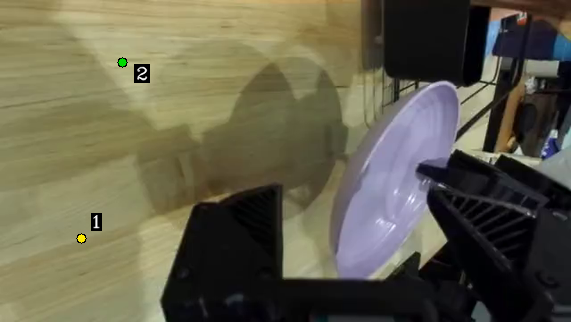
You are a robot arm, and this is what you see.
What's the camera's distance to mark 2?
21.7 cm
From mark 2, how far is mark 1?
12.3 cm
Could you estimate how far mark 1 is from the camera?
22.5 cm
